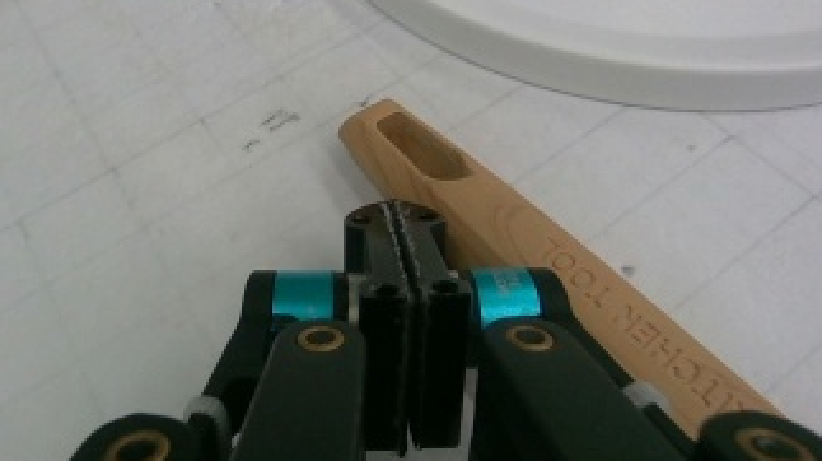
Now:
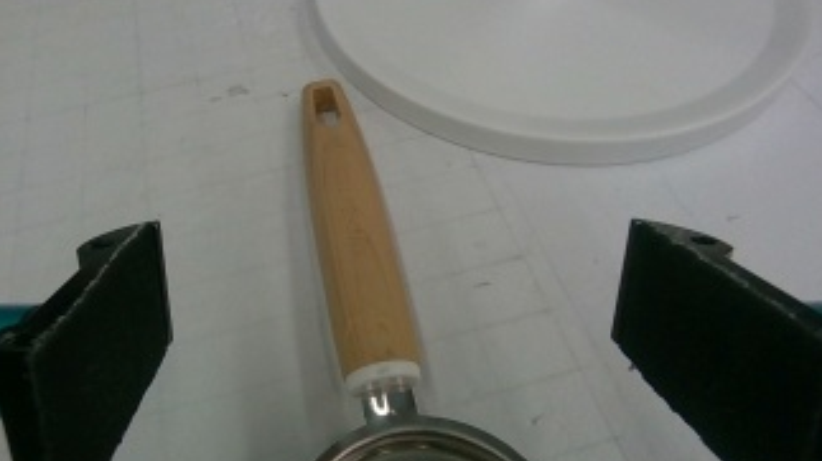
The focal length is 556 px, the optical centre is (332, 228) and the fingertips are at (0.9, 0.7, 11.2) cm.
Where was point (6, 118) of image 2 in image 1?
out of view
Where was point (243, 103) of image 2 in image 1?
[302, 137]
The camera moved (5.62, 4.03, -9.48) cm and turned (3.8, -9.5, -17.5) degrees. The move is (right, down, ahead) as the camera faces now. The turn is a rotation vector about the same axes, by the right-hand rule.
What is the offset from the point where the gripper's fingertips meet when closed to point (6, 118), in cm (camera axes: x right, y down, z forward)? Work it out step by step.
In image 1: out of view, so can't triangulate
Depth ≈ 23.3 cm
Right of the camera ≈ -13.8 cm
Down from the camera ≈ -4.7 cm
From the fingertips = (right, down, depth) − fingertips = (-13.8, -4.7, 23.3) − (0.9, 0.7, 11.2) = (-14.7, -5.4, 12.1) cm
Between the fingers? no
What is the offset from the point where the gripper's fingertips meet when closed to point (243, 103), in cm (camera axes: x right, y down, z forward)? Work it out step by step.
In image 1: (302, 137)
Lens distortion: small
Corrected for the turn = (302, 137) rotated by (-3.8, 9.5, 17.5) degrees = (416, 183)
Shift in x = 416 − 243 = 173 px
Pixels from centre = 416 − 332 = 84 px
Depth = (focal length × move right − pixels from centre × move ahead) ÷ shift = (556 × 5.62 − 84 × (-9.48)) ÷ 173 = (3124.72 − (-796.32)) ÷ 173 = 3921.04 ÷ 173 = 22.7 cm
Right of the camera = (x − centre x) × depth ÷ focal length = (243 − 332) × 22.7 ÷ 556 = -3.6 cm
Down from the camera = (y − centre y) × depth ÷ focal length = (103 − 228) × 22.7 ÷ 556 = -5.1 cm
From the fingertips = (right, down, depth) − fingertips = (-3.6, -5.1, 22.7) − (0.9, 0.7, 11.2) = (-4.5, -5.8, 11.5) cm
Between the fingers? no
